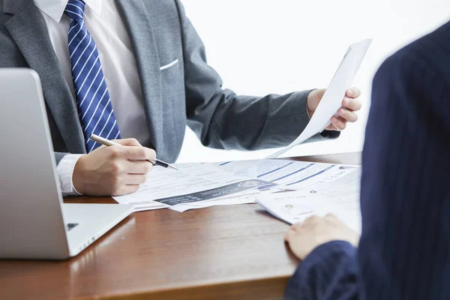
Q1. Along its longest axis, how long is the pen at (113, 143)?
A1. 13.4 cm

